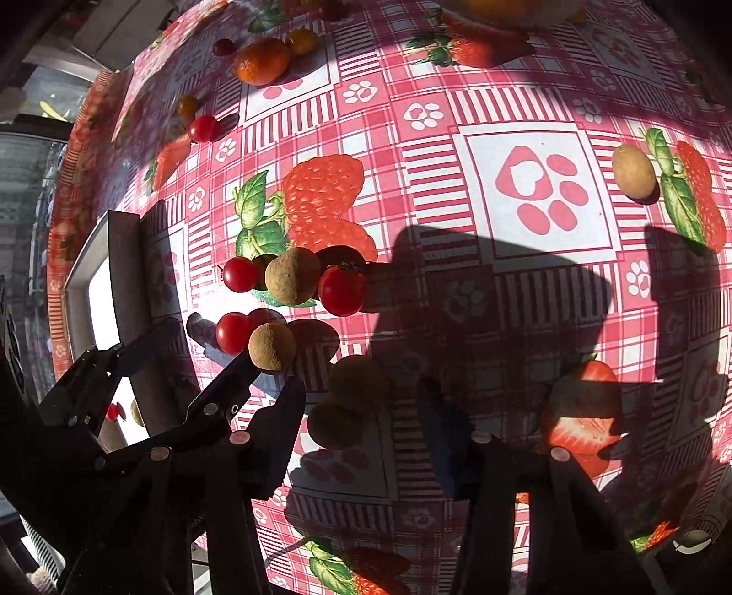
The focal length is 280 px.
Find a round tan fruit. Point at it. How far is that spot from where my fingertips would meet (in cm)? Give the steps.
Where the fingertips would meet: at (361, 390), depth ≈ 12.9 cm
Round tan fruit: at (293, 273), depth ≈ 11.5 cm
Ahead = object depth - fingertip depth = 11.5 - 12.9 = -1.4 cm
Right of the fingertips ≈ -2.9 cm
Down from the fingertips ≈ -5.3 cm
Total distance = sqrt(ahead^2 + right^2 + down^2) = sqrt((-1.4)^2 + (-2.9)^2 + (-5.3)^2) = 6.2 cm
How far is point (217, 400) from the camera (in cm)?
10.9
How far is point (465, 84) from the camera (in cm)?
10.3
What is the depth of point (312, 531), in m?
0.15
